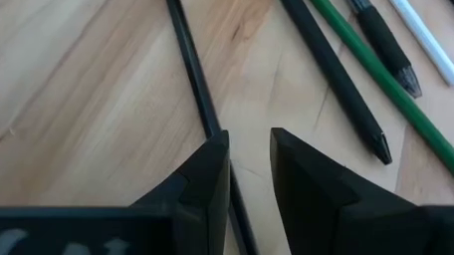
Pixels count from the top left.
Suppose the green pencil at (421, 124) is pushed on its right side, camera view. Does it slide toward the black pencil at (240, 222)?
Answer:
Yes
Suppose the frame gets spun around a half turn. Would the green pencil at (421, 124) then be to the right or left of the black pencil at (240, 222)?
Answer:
Left
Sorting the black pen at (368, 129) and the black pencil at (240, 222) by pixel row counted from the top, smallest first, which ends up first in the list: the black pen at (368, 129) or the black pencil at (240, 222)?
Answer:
The black pen
